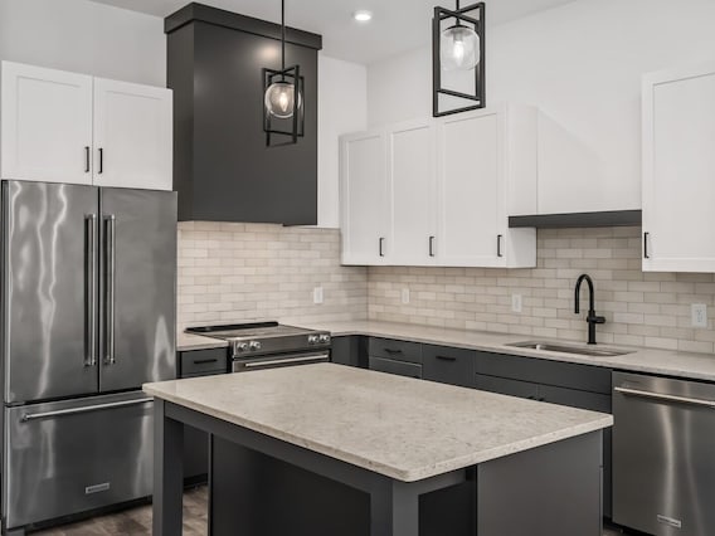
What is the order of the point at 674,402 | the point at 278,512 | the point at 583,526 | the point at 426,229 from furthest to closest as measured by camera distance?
the point at 426,229 > the point at 674,402 > the point at 278,512 > the point at 583,526

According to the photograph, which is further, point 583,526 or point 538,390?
point 538,390

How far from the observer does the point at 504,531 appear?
78.1 inches

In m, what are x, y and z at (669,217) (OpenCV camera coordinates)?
(1.54, -0.25, 3.54)

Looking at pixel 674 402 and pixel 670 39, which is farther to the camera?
pixel 670 39

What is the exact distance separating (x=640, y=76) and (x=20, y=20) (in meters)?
3.51

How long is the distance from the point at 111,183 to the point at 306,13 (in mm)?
1660

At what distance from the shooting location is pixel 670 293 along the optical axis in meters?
3.94

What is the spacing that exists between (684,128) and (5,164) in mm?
3377

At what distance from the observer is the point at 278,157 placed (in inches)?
194

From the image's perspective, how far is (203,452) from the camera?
428 cm

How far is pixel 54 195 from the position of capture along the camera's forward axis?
3.71 m

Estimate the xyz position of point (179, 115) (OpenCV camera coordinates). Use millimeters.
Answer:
(-1129, -970, 4611)

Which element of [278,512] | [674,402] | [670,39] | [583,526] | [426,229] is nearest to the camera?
[583,526]

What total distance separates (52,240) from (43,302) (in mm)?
315

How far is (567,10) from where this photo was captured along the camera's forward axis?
4384mm

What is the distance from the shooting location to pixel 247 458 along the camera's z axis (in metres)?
2.86

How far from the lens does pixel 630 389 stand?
348cm

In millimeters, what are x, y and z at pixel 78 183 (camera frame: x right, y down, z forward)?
(-1500, -457, 3927)

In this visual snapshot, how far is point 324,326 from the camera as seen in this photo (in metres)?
5.32

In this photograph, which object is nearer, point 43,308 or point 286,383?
point 286,383

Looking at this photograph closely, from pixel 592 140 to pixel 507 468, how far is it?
9.12 ft

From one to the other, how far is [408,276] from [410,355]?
1.03 metres
